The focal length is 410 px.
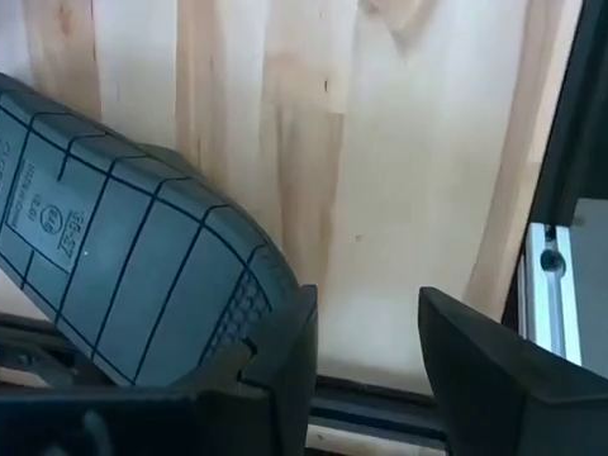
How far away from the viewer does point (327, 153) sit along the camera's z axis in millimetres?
207

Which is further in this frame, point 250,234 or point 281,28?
point 281,28

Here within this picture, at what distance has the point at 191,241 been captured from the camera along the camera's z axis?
160 millimetres

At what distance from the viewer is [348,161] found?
205 millimetres

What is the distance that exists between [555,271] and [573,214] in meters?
0.03

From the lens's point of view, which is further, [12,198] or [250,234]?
[12,198]

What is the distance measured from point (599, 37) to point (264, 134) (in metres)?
0.16

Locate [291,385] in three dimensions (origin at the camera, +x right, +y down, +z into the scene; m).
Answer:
(-0.002, 0.028, 0.071)

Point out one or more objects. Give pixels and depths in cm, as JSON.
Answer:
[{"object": "dark slide", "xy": [100, 253], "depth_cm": 17.6}]

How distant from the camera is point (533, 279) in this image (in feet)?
0.60

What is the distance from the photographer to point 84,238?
17.8 cm

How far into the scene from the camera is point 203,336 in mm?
164

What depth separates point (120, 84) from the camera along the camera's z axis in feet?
0.72

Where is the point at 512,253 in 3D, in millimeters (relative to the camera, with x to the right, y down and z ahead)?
(105, 13, 200)

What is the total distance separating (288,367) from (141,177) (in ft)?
0.41

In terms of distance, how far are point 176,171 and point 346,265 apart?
98 mm

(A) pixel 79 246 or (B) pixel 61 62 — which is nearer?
(A) pixel 79 246

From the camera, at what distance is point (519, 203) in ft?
0.63
